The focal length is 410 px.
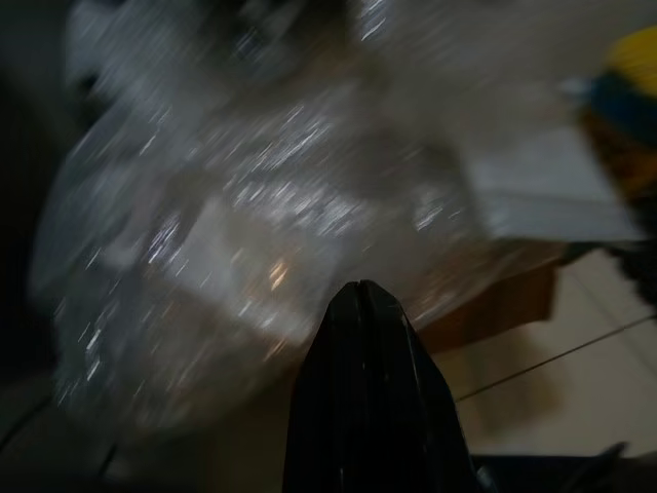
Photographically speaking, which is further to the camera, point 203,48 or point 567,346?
point 567,346

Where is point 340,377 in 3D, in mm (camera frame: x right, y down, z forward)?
(1, 23, 74)

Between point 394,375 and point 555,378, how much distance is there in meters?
0.750

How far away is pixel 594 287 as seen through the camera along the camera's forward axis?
2.502 ft

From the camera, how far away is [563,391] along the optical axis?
0.685 m

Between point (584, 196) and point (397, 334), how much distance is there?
41.8 centimetres

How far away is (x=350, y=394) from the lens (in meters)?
0.071

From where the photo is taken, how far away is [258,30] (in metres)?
0.333

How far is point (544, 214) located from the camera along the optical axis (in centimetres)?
37.1

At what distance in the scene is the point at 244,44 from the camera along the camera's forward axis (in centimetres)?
33.5

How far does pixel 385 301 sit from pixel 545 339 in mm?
747

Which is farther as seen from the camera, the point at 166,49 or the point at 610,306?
the point at 610,306

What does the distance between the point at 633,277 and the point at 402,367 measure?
2.868 feet

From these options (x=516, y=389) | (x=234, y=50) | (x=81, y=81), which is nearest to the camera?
(x=234, y=50)

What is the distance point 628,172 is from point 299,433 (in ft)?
3.084

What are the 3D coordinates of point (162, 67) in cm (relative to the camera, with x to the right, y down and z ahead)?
(-14.5, -15.5, 34.7)

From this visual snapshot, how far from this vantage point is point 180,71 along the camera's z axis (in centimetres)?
34.5

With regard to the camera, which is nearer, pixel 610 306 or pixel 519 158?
pixel 519 158

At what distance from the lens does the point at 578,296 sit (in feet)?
2.478

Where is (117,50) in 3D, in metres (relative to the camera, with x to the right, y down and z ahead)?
(-0.193, -0.177, 0.363)

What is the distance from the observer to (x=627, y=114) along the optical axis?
77.3cm

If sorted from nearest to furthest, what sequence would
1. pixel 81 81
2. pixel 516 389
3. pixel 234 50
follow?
pixel 234 50
pixel 81 81
pixel 516 389

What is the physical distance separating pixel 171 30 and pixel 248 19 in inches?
2.74
